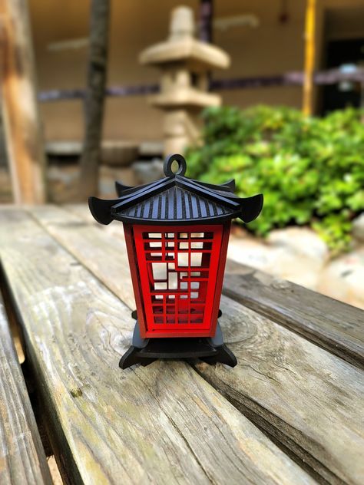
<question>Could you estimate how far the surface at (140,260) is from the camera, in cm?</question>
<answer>48.8</answer>
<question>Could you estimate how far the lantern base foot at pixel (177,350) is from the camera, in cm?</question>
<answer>52.0</answer>
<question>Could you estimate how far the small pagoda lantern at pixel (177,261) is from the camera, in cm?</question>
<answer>48.9</answer>
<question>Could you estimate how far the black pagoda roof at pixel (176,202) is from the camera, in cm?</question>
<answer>46.4</answer>
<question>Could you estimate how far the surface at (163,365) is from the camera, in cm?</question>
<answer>52.6</answer>
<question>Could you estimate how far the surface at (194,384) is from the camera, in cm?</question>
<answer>49.7</answer>
